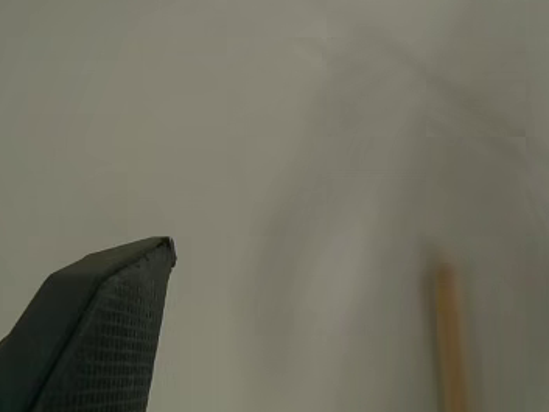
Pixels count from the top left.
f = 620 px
The estimated depth of pixel (470, 16) from the camera is 24.2 centimetres.
From pixel (431, 98) to pixel (350, 213) it is 5.7 centimetres.
In camera coordinates, pixel (431, 98) has a depth of 23.0 centimetres.
